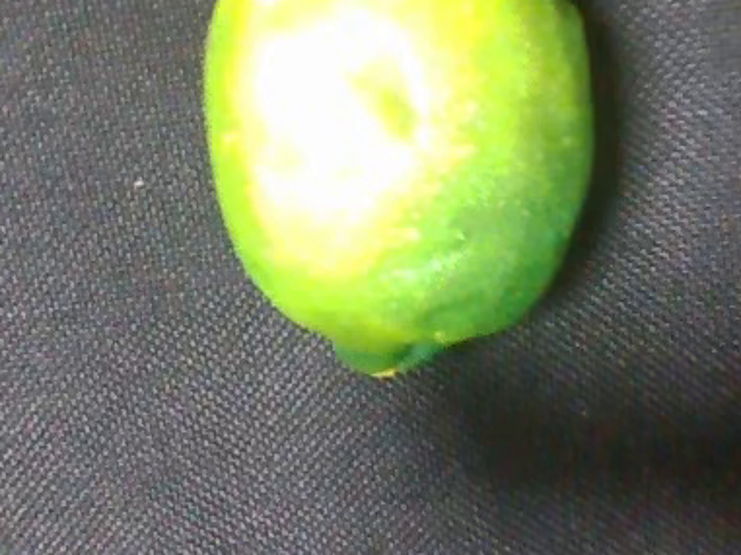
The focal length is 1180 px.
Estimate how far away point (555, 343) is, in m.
0.237
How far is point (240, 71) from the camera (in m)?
0.181
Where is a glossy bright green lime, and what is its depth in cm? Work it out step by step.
Position in the image: (401, 113)
Opposite edges: (206, 125), (587, 71)
Size in pixels = √((587 − 206)² + (125 − 71)²) = 385 px
Physical size ≈ 6.1 cm
Depth = focal length × physical size ÷ size in pixels = 1180 × 6.1 ÷ 385 = 18.7 cm
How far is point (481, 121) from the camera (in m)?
0.173
